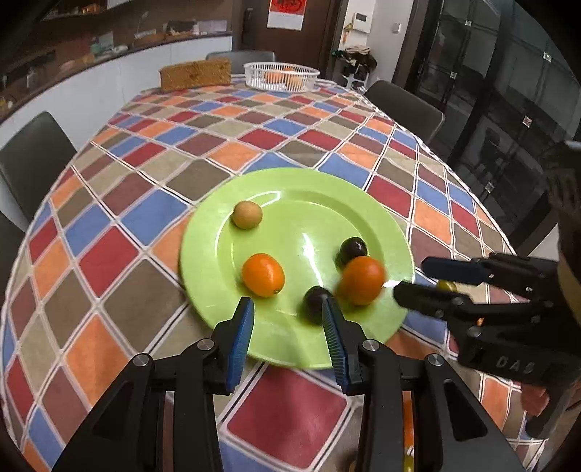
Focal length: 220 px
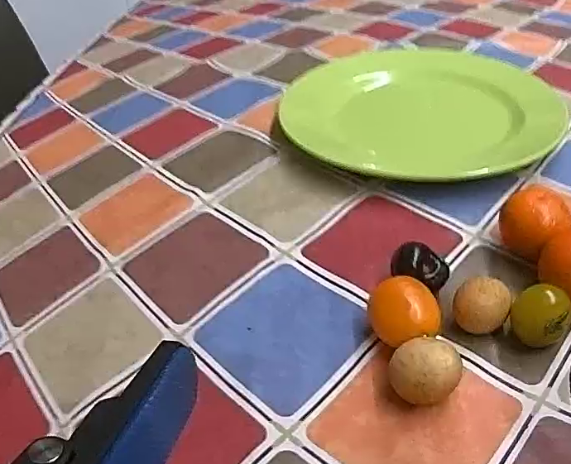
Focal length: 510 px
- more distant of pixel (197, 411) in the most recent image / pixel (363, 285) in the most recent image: Pixel (363, 285) in the most recent image
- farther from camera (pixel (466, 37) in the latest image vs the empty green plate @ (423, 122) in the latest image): Pixel (466, 37) in the latest image
